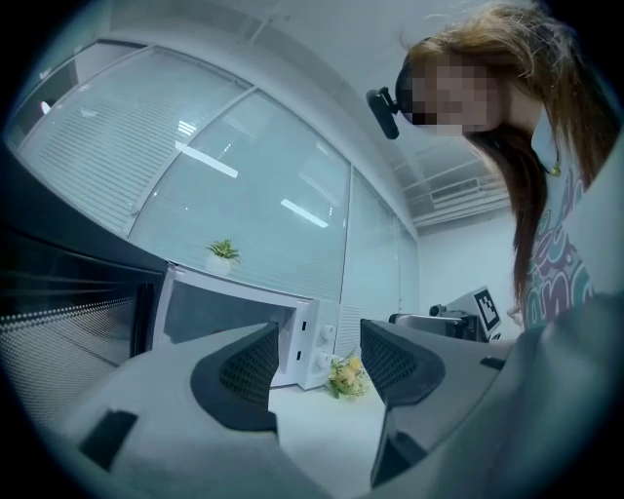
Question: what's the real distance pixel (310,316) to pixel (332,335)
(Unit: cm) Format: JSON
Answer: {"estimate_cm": 8.2}

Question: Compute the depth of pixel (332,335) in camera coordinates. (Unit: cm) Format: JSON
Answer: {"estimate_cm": 35.5}

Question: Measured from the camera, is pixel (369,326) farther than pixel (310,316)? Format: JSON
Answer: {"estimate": false}

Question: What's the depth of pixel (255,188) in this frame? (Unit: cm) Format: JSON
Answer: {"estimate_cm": 65.2}

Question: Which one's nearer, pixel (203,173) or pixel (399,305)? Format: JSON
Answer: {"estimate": "pixel (203,173)"}

